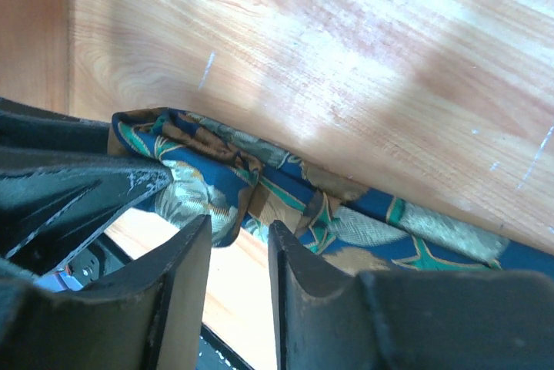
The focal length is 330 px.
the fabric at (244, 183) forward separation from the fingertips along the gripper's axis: 0.02 metres
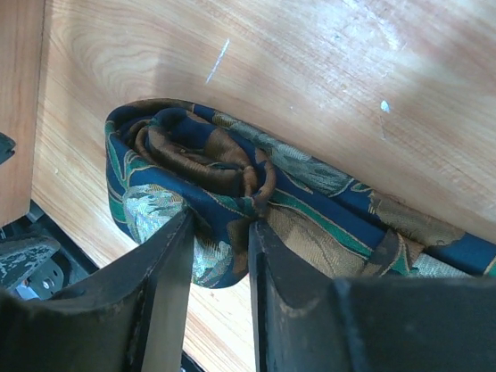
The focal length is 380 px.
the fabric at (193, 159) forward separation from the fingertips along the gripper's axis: 0.02 metres
